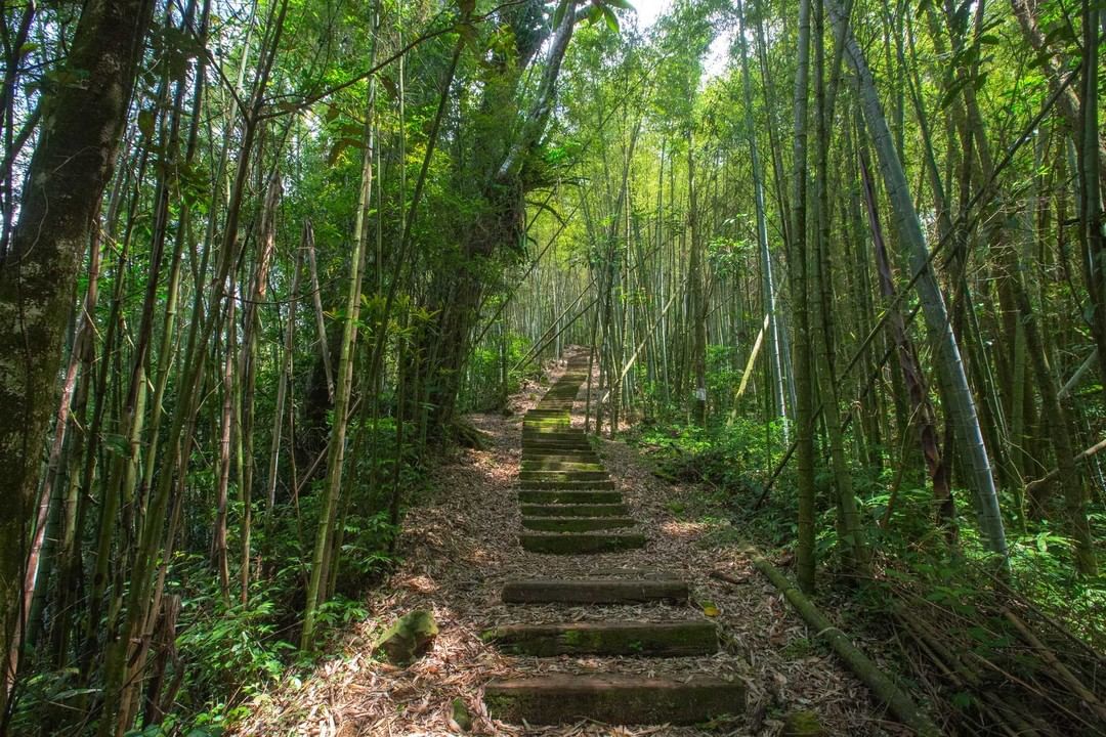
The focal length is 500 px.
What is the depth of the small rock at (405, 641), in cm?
231.1
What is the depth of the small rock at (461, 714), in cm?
193.3
